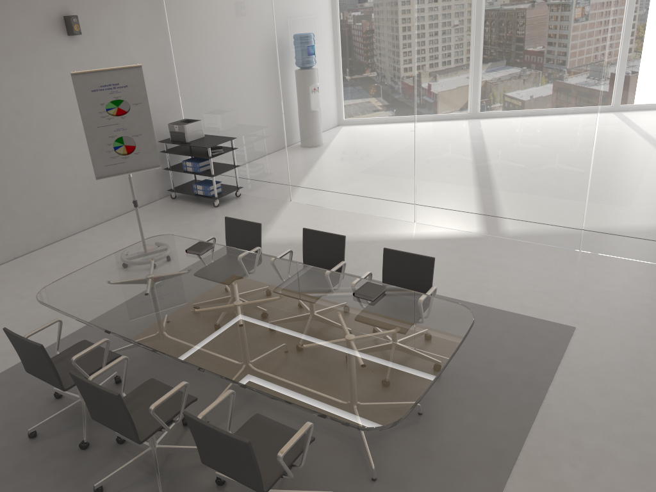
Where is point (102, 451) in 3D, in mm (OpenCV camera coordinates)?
(-1467, 1337, 3700)

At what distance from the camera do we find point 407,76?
6241 millimetres

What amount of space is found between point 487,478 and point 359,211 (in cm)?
440

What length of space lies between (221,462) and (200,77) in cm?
626

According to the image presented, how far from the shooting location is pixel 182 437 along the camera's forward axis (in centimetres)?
377

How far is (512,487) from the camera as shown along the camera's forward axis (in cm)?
324

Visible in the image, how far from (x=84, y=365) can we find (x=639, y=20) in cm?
524

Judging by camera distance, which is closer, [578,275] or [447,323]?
[447,323]

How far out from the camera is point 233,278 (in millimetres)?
4255

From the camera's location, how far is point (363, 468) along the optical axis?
3.43 metres

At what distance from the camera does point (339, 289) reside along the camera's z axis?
399 centimetres

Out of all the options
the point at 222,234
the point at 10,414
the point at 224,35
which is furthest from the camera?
the point at 224,35

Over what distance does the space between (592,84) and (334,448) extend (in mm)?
4051

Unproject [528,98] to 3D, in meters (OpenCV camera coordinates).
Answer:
(1.99, -1.46, 5.63)

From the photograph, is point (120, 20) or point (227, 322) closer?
point (227, 322)

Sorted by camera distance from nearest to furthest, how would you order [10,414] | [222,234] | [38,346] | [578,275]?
1. [38,346]
2. [10,414]
3. [578,275]
4. [222,234]

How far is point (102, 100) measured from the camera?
219 inches

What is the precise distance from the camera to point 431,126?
20.7 feet

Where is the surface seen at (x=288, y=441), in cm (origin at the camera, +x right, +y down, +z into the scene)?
(-19, 96, 278)

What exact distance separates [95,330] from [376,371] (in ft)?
10.0

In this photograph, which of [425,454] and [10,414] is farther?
[10,414]

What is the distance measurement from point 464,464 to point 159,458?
1.90 m

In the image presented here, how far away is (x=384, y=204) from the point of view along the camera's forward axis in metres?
7.04
